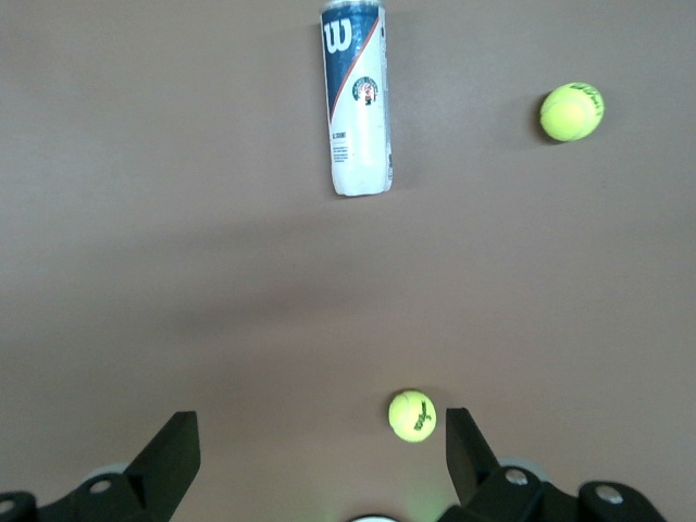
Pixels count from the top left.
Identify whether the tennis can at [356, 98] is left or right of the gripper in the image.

right

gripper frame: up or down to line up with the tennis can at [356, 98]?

up

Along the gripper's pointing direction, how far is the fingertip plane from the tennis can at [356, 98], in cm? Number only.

33.2

